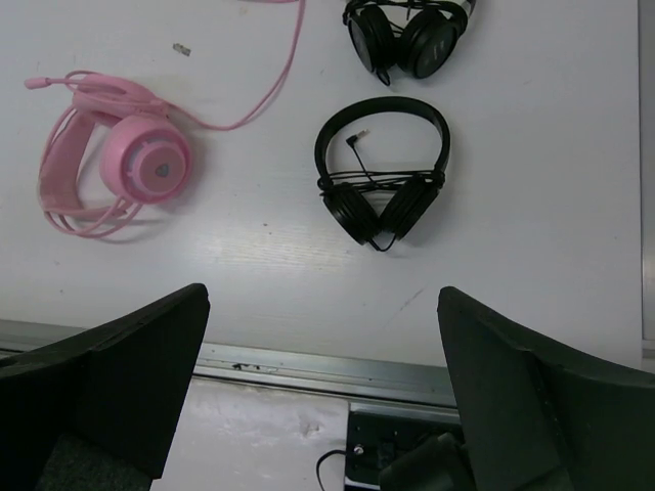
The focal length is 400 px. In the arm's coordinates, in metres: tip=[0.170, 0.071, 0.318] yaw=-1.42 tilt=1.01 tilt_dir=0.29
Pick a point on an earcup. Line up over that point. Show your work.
Earcup: at (349, 207)
Going straight down, the gripper lands at: (394, 294)
Error right in the image ≈ -0.038 m
Error up in the image ≈ 0.088 m
Image right, in the arm's axes = (cos(yaw), sin(yaw)) = (cos(-1.42), sin(-1.42)) = (0.150, -0.989)
Image up, in the arm's axes = (-sin(yaw), cos(yaw)) = (0.989, 0.150)
Move = error right × image right + error up × image up = -0.038 × (0.150, -0.989) + 0.088 × (0.989, 0.150) = (0.081, 0.051) m
Target = tip + move = (0.170, 0.071) + (0.081, 0.051) = (0.251, 0.122) m
Length of the move = √(0.081² + 0.051²) = 0.096 m
Lined up already (within 0.02 m)? 0.096 ≥ 0.02, so no
